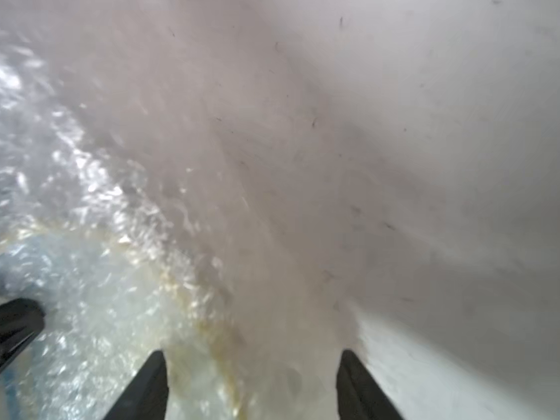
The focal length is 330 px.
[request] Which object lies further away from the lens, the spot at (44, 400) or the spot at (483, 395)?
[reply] spot at (44, 400)
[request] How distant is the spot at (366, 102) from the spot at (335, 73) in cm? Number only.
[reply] 1.4
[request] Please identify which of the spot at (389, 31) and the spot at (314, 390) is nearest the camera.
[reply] spot at (389, 31)
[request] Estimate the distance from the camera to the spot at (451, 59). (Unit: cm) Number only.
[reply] 10.4
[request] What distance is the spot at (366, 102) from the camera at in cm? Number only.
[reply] 11.3
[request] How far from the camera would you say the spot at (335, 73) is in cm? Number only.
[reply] 11.5
